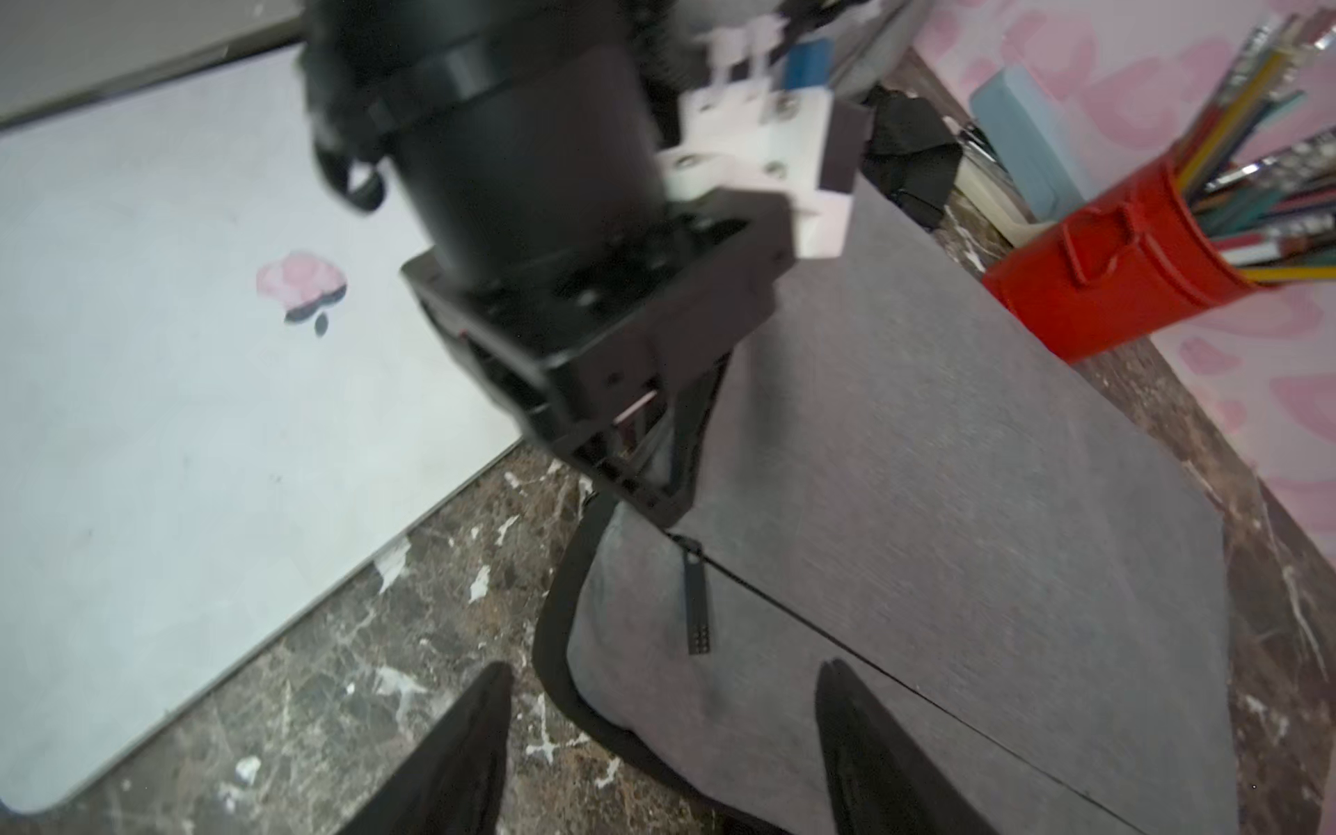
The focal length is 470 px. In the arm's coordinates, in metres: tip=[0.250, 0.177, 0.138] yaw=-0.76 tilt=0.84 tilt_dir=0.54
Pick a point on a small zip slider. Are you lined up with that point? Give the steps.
Small zip slider: pixel (693, 554)
Spot straight below the gripper: (601, 646)
Offset right in the picture ≈ 0.035 m
Offset up in the picture ≈ 0.030 m
Picture right, in the arm's axes = (cos(yaw), sin(yaw)) = (cos(-0.76), sin(-0.76)) = (0.725, -0.689)
Picture up, in the arm's axes = (-sin(yaw), cos(yaw)) = (0.689, 0.725)
Move = offset right × picture right + offset up × picture up = 0.035 × (0.725, -0.689) + 0.030 × (0.689, 0.725) = (0.046, -0.002) m
Target = tip + move = (0.250, 0.177) + (0.046, -0.002) = (0.296, 0.175) m
Length of the move = √(0.046² + (-0.002)²) = 0.046 m
Lined up (within 0.02 m)? 0.046 ≥ 0.02, so no
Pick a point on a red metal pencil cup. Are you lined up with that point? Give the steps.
Red metal pencil cup: pixel (1124, 271)
Spot straight below the gripper: (601, 646)
Offset right in the picture ≈ 0.295 m
Offset up in the picture ≈ 0.188 m
Picture right, in the arm's axes = (cos(yaw), sin(yaw)) = (cos(-0.76), sin(-0.76)) = (0.725, -0.689)
Picture up, in the arm's axes = (-sin(yaw), cos(yaw)) = (0.689, 0.725)
Move = offset right × picture right + offset up × picture up = 0.295 × (0.725, -0.689) + 0.188 × (0.689, 0.725) = (0.343, -0.067) m
Target = tip + move = (0.250, 0.177) + (0.343, -0.067) = (0.593, 0.110) m
Length of the move = √(0.343² + (-0.067)²) = 0.349 m
Lined up (within 0.02 m)? 0.349 ≥ 0.02, so no
